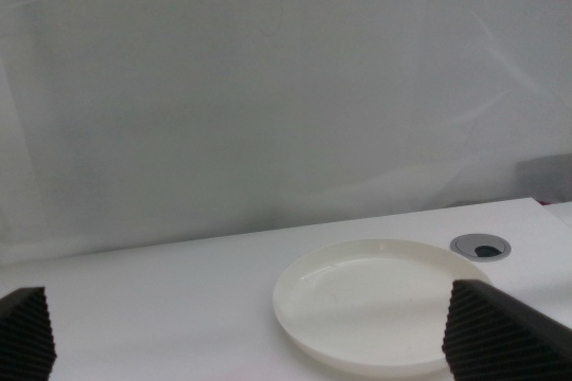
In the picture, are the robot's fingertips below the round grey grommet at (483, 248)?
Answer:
Yes.
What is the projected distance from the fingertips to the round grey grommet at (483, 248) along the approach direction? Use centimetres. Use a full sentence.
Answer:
The forward offset of the round grey grommet at (483, 248) from the gripper's fingertips along the gripper's pointing direction is 34.2 cm.
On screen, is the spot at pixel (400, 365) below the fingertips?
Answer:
Yes.
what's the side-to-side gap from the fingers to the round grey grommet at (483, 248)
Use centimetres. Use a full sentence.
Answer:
Seen from the wrist camera, the round grey grommet at (483, 248) is offset from the fingertips by 24.7 cm right.
